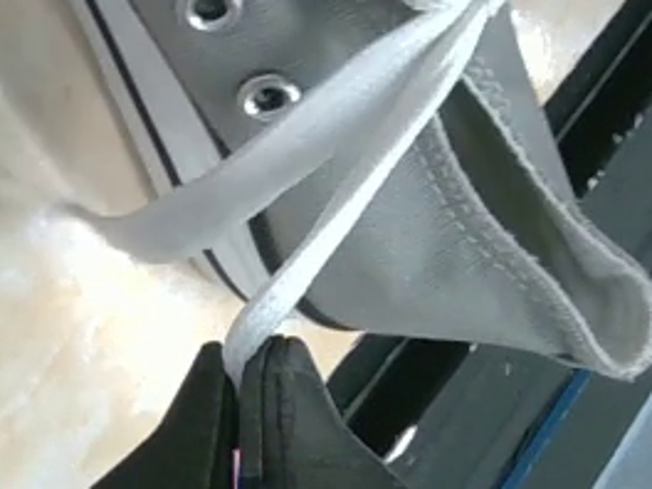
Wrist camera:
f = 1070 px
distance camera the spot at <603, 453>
~394 mm
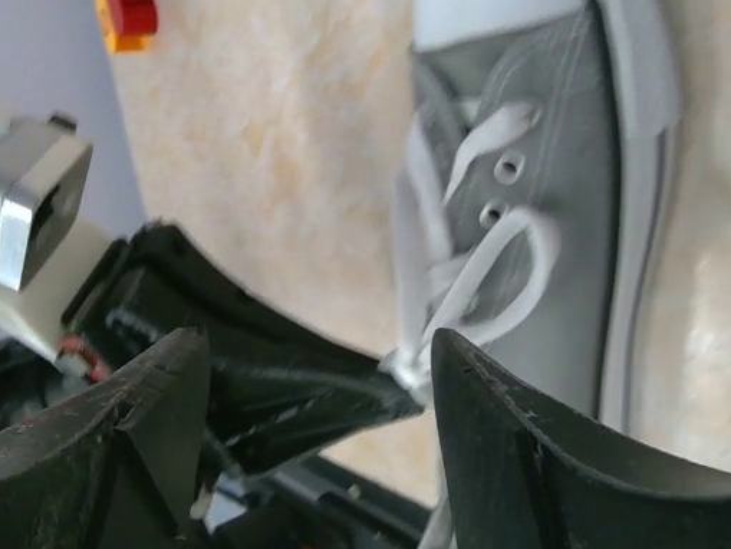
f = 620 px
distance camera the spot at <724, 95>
~185 mm
